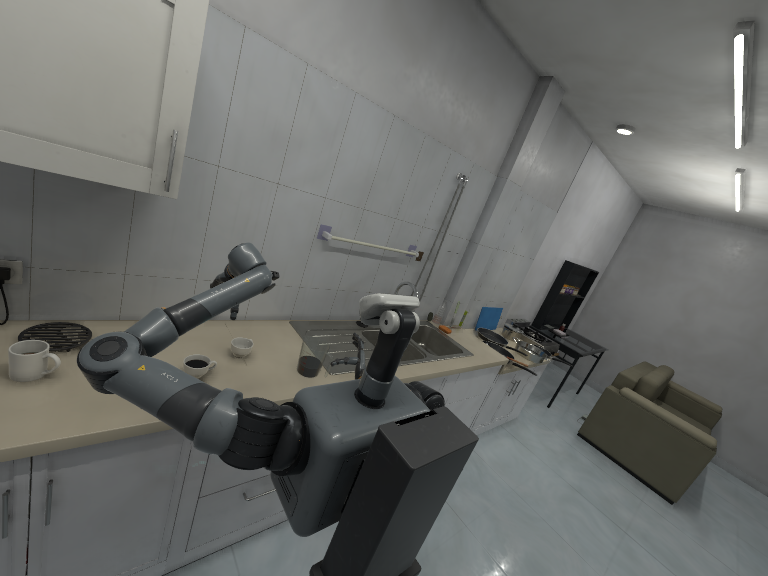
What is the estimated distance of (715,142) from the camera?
2.209m

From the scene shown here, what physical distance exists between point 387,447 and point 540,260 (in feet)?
11.090

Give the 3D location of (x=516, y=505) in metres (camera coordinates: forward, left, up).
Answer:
(2.226, -0.912, -1.496)

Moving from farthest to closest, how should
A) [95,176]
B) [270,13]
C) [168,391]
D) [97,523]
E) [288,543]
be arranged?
[288,543] → [270,13] → [97,523] → [95,176] → [168,391]

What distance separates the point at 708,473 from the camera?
3.620 metres

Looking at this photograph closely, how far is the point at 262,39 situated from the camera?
1204 mm

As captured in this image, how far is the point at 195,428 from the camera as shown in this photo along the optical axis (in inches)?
21.15

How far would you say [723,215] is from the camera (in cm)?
376.9

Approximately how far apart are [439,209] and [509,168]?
636mm

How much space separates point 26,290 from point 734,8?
2747mm

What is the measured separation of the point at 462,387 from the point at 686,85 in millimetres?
2120

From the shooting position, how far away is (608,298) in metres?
4.806

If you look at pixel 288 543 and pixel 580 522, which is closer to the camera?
pixel 288 543

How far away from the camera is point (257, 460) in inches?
21.31

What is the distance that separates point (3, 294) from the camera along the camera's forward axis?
1.065 metres

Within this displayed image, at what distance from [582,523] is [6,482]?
3005mm

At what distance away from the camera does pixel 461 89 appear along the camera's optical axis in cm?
185.4

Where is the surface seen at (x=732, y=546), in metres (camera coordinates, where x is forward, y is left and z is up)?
(2.604, -2.806, -2.081)

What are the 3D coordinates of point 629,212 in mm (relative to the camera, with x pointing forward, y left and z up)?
(4412, -3348, 1030)

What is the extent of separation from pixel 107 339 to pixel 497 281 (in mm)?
2934

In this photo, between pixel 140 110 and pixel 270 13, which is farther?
pixel 270 13

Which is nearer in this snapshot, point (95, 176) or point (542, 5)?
point (95, 176)

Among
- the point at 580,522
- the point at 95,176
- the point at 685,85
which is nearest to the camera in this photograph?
the point at 95,176
